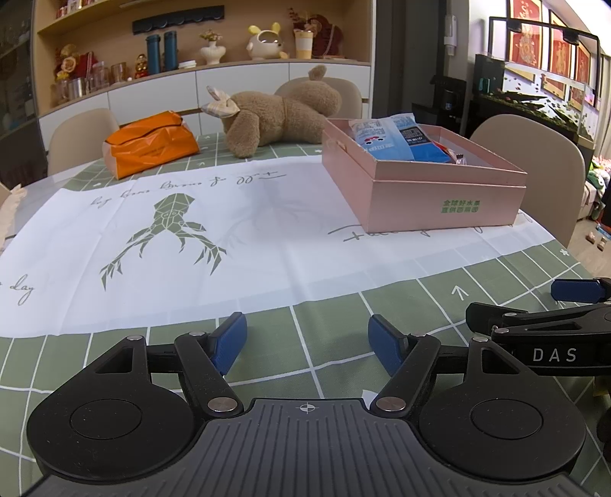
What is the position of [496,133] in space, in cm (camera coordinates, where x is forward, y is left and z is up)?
(62.8, -54.0, 33.9)

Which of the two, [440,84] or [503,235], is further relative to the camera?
[440,84]

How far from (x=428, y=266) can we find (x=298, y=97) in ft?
1.306

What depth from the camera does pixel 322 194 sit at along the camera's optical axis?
318 mm

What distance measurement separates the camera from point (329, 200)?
1.004 feet

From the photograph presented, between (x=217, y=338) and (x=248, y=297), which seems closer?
(x=217, y=338)

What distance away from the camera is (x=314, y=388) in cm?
13.5

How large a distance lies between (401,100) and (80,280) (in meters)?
3.313

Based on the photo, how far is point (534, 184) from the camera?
541mm

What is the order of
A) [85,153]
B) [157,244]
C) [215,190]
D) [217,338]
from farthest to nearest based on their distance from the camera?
[85,153] > [215,190] > [157,244] > [217,338]

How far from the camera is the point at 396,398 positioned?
0.207ft

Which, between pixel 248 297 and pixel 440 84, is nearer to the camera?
pixel 248 297

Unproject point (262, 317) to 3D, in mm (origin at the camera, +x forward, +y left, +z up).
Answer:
(174, 27, -41)

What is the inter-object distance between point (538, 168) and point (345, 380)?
751mm

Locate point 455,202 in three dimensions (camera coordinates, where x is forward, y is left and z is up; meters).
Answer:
(0.245, -0.143, 0.048)

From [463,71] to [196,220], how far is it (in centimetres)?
237.1

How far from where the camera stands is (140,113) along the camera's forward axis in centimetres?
100.1

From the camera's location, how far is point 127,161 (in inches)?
14.86

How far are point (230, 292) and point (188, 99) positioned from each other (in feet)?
3.932

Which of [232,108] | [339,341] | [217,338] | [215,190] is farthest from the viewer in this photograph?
[232,108]

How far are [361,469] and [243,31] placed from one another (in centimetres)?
162.9

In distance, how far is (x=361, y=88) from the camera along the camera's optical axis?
1.243m

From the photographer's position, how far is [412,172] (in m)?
0.224
